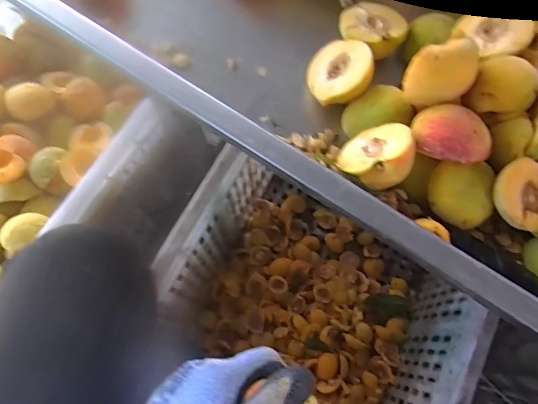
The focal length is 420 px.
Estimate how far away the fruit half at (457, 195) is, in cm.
33.5
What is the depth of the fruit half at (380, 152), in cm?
34.2
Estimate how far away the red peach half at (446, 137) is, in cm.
31.8
